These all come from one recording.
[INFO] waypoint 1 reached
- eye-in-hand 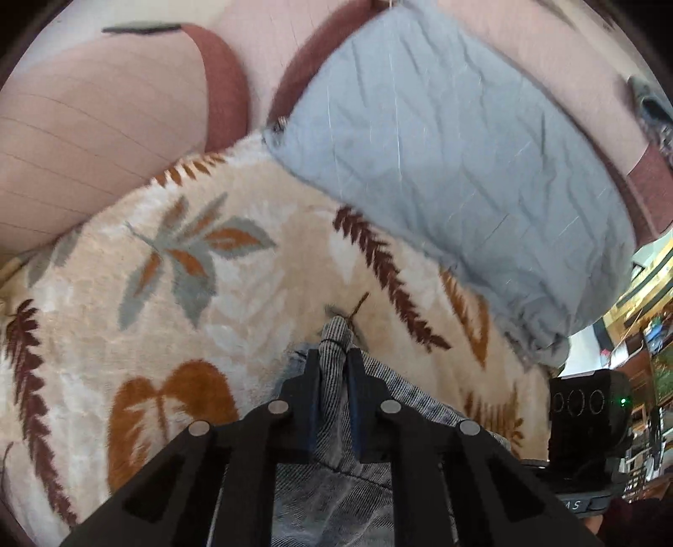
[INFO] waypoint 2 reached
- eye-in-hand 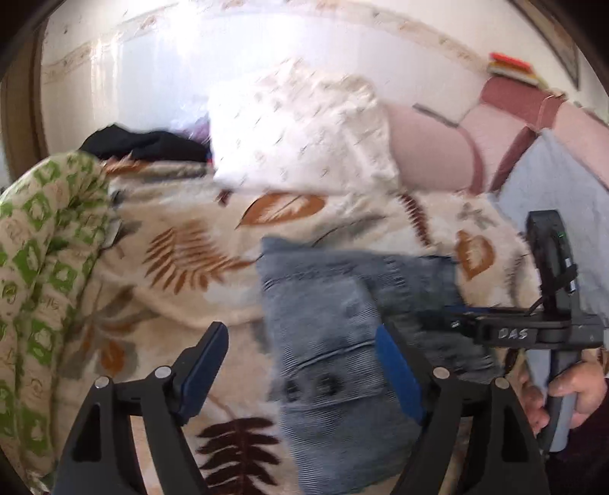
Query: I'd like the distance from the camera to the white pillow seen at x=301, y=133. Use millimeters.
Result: 381 millimetres
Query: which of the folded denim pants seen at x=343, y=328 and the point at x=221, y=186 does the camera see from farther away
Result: the point at x=221, y=186
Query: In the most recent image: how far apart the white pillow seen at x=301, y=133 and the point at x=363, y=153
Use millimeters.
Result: 126 millimetres
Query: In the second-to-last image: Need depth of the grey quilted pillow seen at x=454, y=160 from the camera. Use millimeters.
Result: 290 millimetres
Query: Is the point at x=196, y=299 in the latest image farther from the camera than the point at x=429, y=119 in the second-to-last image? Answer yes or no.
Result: no
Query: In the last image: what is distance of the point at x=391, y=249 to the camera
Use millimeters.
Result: 336 millimetres
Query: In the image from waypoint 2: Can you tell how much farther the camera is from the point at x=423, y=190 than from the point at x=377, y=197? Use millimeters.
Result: 100 millimetres
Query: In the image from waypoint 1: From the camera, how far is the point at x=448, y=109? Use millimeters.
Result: 260 millimetres
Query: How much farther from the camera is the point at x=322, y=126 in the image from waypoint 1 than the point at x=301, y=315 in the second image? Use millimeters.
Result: 134 millimetres
